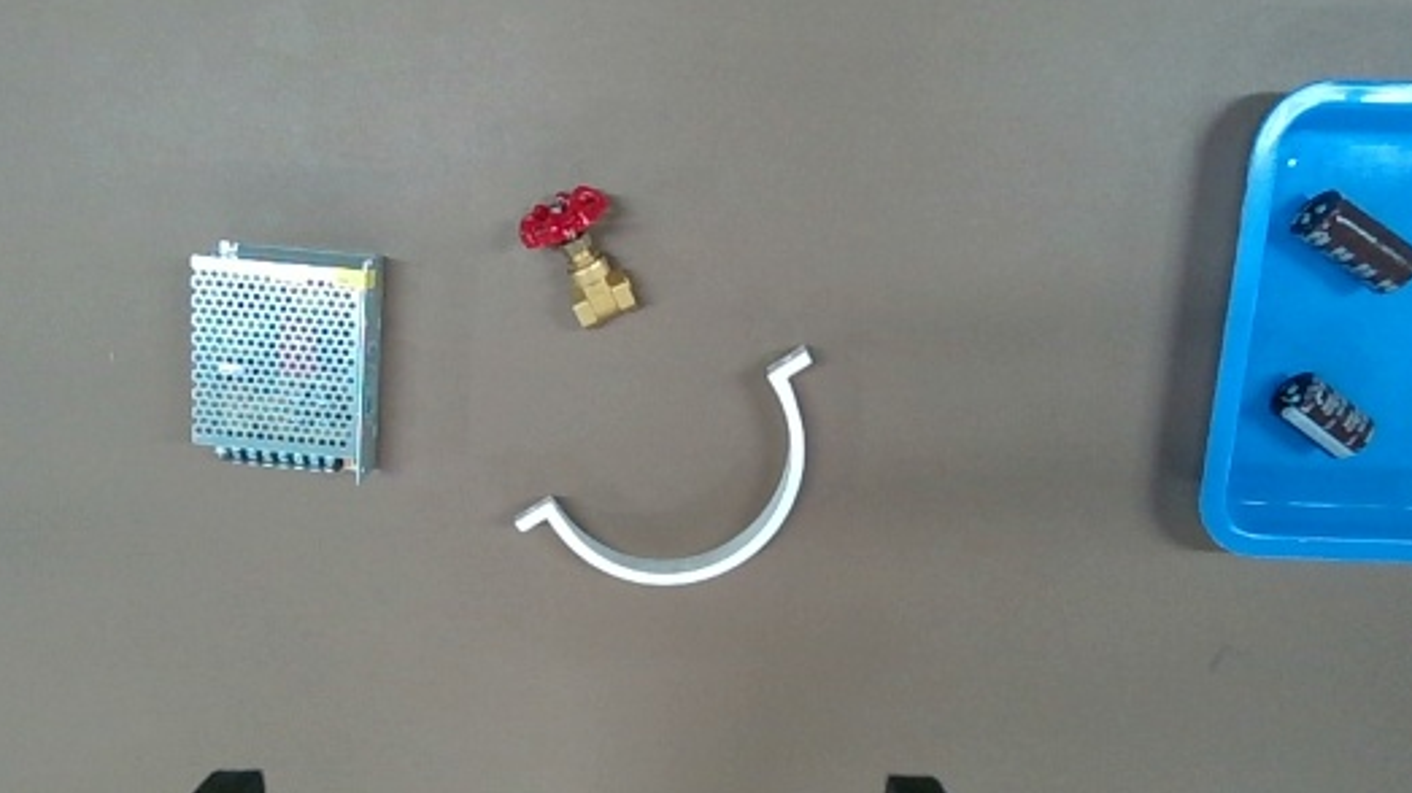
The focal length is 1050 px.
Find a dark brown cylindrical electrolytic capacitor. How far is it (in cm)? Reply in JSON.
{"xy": [1343, 230], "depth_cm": 56.2}
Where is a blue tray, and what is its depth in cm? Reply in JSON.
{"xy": [1407, 149], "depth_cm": 57.9}
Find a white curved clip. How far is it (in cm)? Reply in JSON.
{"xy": [665, 573], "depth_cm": 62.8}
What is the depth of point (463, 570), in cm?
65.7
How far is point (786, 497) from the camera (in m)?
0.61
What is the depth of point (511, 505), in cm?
64.6
